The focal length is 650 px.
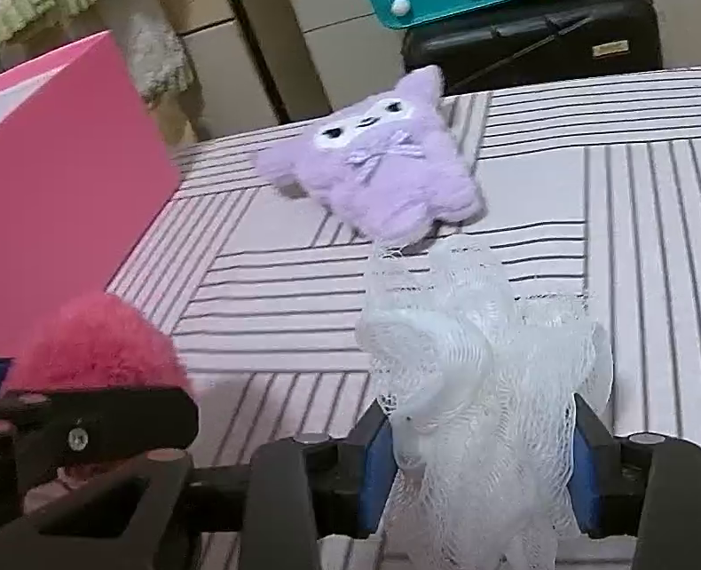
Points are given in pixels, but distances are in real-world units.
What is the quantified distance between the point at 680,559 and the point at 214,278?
0.918 ft

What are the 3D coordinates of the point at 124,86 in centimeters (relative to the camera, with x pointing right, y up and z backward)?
(-13.7, 11.4, -36.3)

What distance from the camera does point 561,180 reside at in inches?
11.18

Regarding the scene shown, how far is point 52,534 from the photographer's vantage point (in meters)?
0.07

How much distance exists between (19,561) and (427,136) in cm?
26.1

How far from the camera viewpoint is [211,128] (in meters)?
1.39

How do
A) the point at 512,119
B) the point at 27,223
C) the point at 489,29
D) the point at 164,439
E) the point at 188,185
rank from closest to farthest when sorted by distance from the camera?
the point at 164,439, the point at 27,223, the point at 512,119, the point at 188,185, the point at 489,29

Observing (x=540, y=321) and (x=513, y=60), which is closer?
(x=540, y=321)

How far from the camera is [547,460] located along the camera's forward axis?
119mm

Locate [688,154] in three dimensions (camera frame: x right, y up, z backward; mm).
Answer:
(152, 60, -269)

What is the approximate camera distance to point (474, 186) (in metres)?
0.28

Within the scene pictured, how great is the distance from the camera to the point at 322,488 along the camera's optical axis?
3.90 inches

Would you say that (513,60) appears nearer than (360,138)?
No

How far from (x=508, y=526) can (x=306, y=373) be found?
0.14 metres

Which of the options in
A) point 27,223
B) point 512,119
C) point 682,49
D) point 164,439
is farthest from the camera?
point 682,49

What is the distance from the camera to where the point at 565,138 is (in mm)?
308

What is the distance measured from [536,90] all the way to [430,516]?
0.29 metres

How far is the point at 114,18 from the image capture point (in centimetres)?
113.8

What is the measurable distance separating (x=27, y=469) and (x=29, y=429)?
11mm

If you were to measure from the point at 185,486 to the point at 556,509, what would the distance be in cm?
7.3

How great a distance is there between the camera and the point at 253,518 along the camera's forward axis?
3.09 inches

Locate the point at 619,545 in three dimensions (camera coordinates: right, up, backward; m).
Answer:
(0.066, -0.067, -0.149)

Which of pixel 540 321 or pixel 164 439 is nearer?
pixel 540 321
